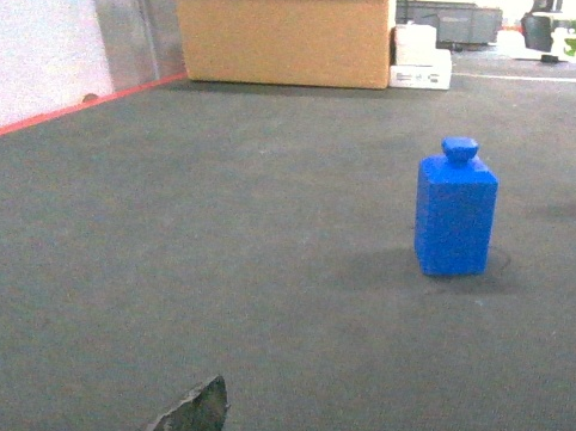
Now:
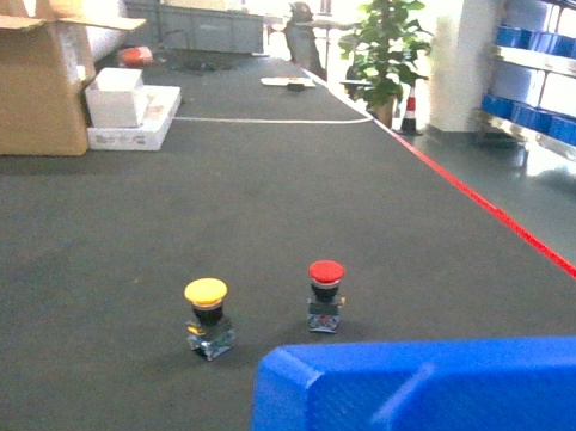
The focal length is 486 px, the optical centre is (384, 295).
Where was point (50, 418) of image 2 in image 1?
hidden
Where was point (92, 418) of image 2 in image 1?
[509, 236]
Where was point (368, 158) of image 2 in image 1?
out of view
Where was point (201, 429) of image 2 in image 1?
out of view
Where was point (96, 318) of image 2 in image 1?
hidden
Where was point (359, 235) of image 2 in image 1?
out of view
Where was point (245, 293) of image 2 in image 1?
out of view
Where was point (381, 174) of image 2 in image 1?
out of view
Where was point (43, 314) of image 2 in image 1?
[415, 170]
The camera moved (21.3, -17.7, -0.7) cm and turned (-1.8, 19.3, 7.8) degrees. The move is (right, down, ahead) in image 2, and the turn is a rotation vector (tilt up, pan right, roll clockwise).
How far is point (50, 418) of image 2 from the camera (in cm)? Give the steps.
Same point in image 1: hidden, so can't triangulate
Depth ~ 42.0 cm
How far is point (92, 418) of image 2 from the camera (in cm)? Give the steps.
Same point in image 1: (509, 236)
Lens distortion: small
Without the rotation = (509, 236) rotated by (1.8, -19.3, -7.8) degrees = (333, 217)
Disparity in x = 333 - 92 = 241 px
Pixels from centre = 333 - 384 = -51 px
Depth = (focal length * move right - pixels from centre * move ahead) / disparity = (486 * 21.3 - (-51) * (-0.7)) / 241 = (10351.8 - 35.7) / 241 = 10316.1 / 241 = 42.8 cm
